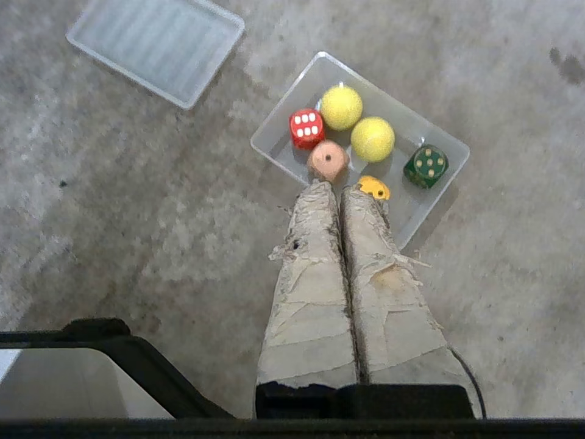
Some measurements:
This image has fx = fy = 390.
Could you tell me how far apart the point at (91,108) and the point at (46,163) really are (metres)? About 0.117 m
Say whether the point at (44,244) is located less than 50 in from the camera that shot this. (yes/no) Yes
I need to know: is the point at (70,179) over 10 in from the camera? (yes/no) Yes
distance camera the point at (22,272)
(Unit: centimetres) About 64.1 cm
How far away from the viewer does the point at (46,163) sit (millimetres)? About 665 mm
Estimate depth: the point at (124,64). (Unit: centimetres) About 67.9 cm
